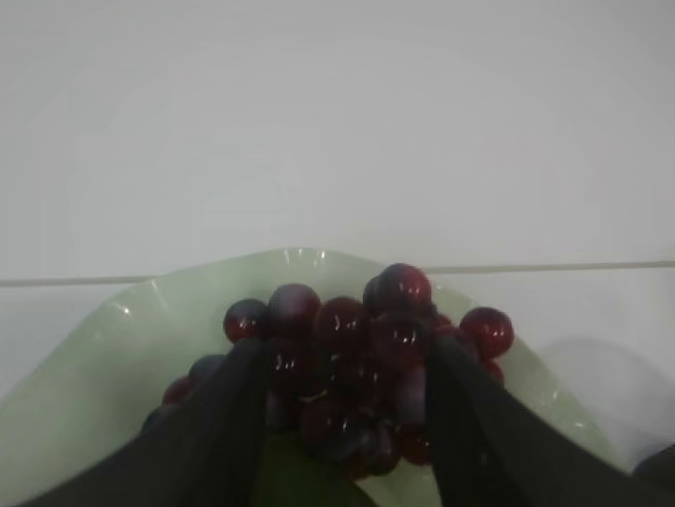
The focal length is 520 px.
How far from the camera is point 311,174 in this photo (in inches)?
12.86

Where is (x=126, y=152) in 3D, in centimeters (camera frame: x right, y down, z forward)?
(-13.0, -5.1, 31.9)

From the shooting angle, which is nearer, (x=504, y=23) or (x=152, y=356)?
(x=152, y=356)

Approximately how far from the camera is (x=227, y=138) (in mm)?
339

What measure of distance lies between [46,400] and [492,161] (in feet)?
0.966

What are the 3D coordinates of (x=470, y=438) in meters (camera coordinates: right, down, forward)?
(0.022, 0.034, 0.087)

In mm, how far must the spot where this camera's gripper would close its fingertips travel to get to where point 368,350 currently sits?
45

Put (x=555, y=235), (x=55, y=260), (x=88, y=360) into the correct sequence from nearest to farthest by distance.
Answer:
(x=88, y=360), (x=55, y=260), (x=555, y=235)

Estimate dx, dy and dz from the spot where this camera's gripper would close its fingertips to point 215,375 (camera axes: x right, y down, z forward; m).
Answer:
(-0.025, -0.005, -0.022)

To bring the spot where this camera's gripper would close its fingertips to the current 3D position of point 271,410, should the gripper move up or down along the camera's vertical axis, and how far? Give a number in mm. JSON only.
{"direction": "down", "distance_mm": 20}

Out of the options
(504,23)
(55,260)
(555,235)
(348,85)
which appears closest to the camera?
(55,260)

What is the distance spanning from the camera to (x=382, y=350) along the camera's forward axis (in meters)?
0.157

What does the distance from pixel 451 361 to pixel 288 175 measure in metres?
0.235

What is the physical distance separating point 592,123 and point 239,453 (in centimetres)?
39.6

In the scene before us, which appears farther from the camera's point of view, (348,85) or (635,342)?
(348,85)

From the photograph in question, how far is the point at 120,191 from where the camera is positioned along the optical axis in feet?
0.978

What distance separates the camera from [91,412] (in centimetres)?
17.7

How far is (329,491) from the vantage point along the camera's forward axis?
14.3 centimetres

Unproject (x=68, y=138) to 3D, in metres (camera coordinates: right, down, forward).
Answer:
(-0.165, -0.059, 0.321)

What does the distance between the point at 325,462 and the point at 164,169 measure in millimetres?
218

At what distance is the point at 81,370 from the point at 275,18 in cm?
35.5

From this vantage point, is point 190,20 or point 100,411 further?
point 190,20

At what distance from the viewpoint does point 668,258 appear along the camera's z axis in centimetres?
32.0

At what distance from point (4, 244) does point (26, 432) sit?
0.451 feet

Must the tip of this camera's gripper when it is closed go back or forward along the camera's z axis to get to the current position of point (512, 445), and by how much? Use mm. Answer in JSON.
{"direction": "back", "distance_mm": 45}

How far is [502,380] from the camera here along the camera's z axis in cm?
17.8

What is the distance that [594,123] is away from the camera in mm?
404
